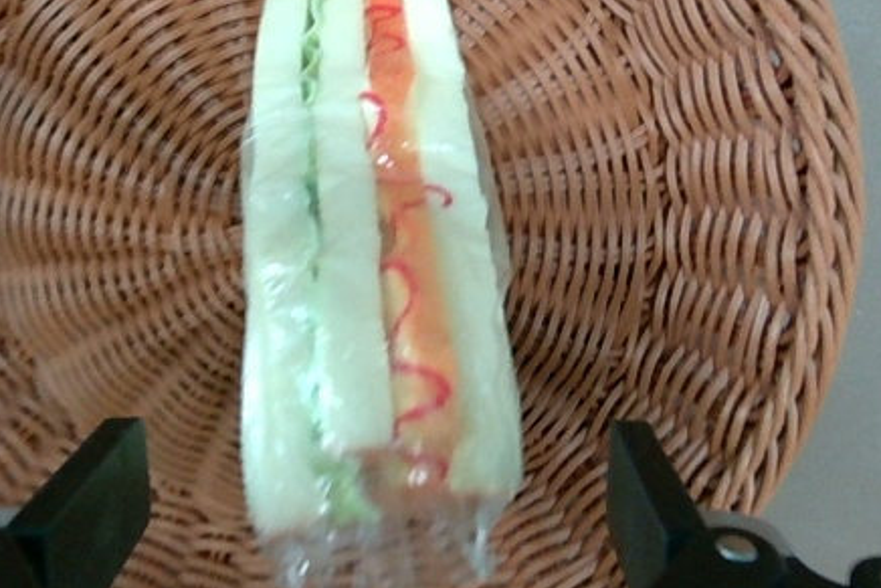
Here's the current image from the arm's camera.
Would you need to slide right to line up with the basket near (700, 91)? Answer yes or no.

Yes

Along the approach direction, how far is the basket near (700, 91) past the fingertips?

Approx. 0.065 meters

from the fingertips, is the sandwich near (374, 271) under 0.05 meters away
Answer yes or no.

Yes

In the wrist camera's image, what's the vertical gap between the basket near (700, 91) and the gripper's pointing direction?

Up 0.068 meters

